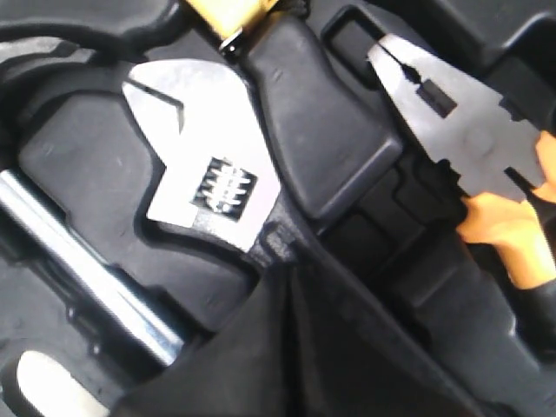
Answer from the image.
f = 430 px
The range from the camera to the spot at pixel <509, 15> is 11.2 cm.
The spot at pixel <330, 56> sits 14.1 cm from the camera.
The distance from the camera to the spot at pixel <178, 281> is 13.3 cm.
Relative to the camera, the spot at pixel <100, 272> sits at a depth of 13.4 cm.
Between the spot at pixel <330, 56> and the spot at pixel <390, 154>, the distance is 4.0 cm.
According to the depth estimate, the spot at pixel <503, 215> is 12.4 cm from the camera.
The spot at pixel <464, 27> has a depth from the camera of 11.5 cm.
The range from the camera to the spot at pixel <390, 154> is 12.4 cm.
